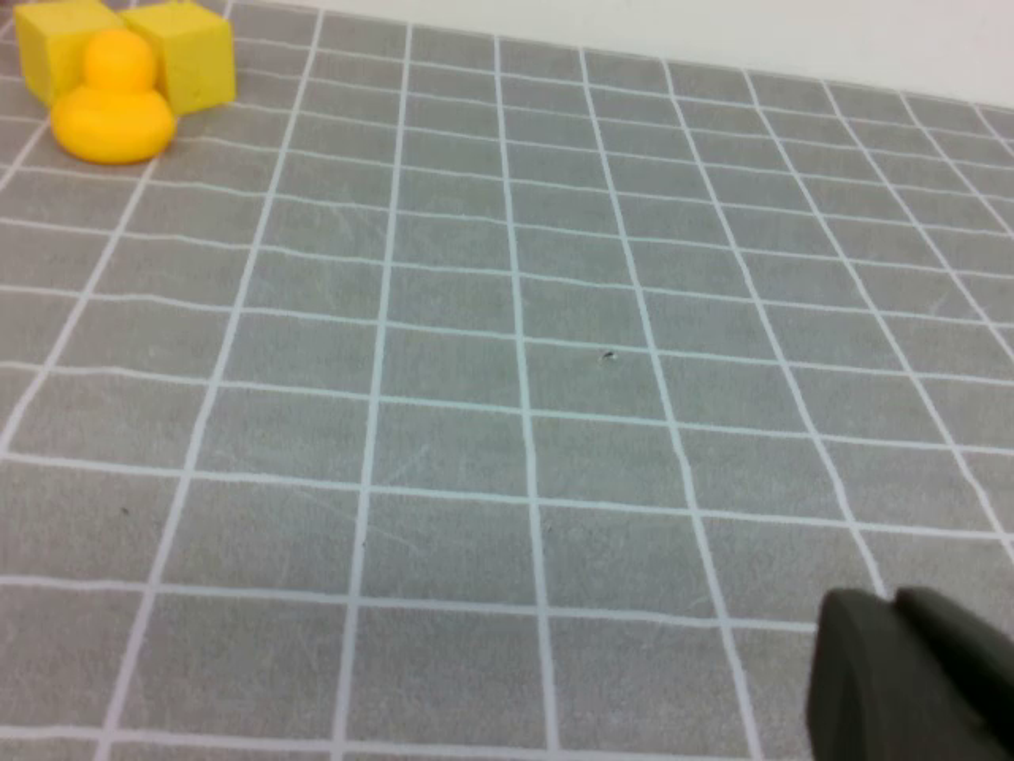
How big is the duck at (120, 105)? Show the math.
Actual span ≈ 5.4 cm
Endpoints: (90, 161), (152, 50)
Apparent span = √((152 - 90)² + (161 - 50)²) = 127 px
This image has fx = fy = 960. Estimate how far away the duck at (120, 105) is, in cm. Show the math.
Depth = focal length · actual span / apparent span = 960 · 5.4 / 127 = 40.8 cm
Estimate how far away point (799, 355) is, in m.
0.375
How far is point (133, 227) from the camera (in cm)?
36.5
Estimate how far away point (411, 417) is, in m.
0.310
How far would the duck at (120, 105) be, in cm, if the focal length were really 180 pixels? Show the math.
Depth = focal length · actual span / apparent span = 180 · 5.4 / 127 = 7.7 cm
